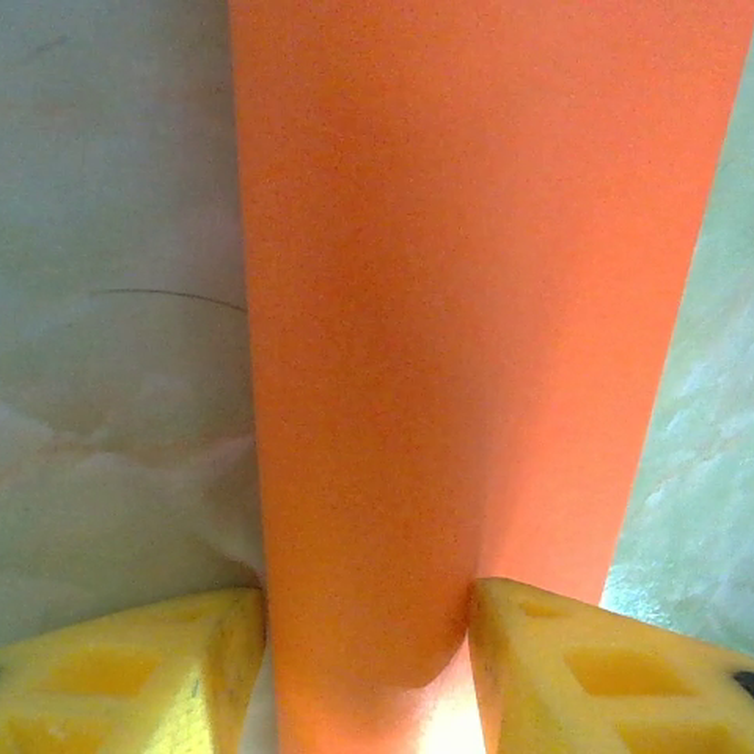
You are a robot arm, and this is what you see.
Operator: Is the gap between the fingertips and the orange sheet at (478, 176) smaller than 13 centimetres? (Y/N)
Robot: Y
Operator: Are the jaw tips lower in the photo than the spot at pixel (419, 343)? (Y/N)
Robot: Y
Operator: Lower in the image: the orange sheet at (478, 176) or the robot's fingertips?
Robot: the robot's fingertips
